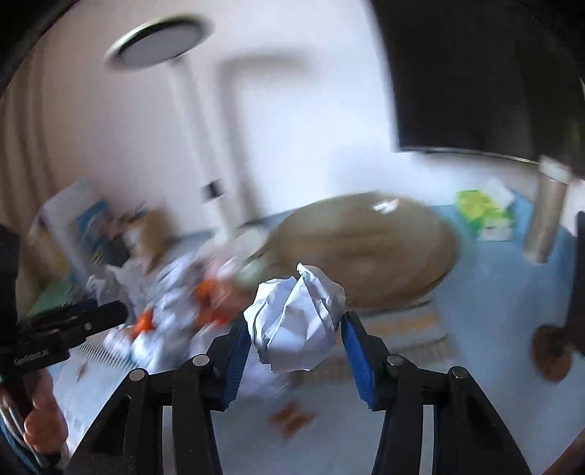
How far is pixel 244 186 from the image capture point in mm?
482

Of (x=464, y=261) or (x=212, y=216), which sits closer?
(x=464, y=261)

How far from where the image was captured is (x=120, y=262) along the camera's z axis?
55.6cm

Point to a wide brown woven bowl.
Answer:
(365,251)

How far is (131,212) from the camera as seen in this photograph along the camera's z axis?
0.524 m

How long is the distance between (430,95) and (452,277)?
1.007 feet

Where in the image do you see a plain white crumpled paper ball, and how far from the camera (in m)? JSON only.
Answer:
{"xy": [297, 328], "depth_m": 0.099}

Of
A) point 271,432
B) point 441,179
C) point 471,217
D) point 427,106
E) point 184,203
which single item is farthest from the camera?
point 184,203

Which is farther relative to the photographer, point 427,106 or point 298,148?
point 298,148

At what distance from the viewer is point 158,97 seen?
1.135ft

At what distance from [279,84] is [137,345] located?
1.652 ft

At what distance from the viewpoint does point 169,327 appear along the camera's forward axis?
0.252 m

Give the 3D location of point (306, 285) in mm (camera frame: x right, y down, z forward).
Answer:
(5, 14, 111)

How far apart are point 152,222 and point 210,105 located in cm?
32.6

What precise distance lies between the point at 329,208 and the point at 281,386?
1.014 ft

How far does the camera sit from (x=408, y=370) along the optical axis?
0.067 metres

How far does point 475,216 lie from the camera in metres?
0.333

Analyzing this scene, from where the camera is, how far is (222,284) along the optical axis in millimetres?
316

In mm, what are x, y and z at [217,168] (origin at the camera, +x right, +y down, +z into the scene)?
(-175, -201, 457)
